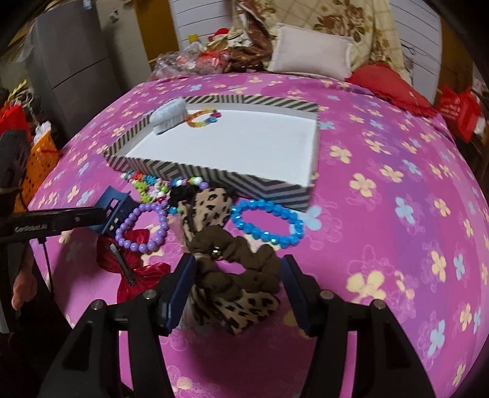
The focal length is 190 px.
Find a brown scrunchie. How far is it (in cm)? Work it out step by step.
Pixel: (241, 260)
Edges: (189, 250), (279, 284)
Apparent size = sqrt((279 - 189)**2 + (284 - 250)**2) = 96 px
True size ~ 7.8 cm
Distance = focal length * true size / apparent size = 190 * 7.8 / 96 = 15.4 cm
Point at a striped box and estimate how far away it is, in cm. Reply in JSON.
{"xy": [214, 176], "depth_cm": 19.2}
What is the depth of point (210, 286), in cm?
12.4
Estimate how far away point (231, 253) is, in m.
0.148
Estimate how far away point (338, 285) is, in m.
0.136
